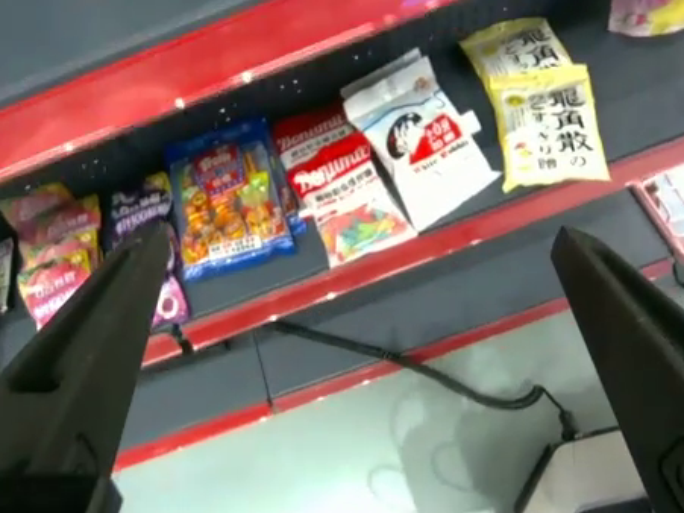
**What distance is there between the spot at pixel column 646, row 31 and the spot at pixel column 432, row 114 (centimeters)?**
That's roughly 34.9 centimeters.

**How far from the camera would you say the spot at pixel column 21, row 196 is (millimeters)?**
Roughly 795 millimeters from the viewpoint.

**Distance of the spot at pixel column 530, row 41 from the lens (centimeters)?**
76.7 centimeters.

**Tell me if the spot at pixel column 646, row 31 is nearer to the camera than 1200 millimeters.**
yes

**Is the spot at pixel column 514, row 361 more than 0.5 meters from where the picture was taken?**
yes

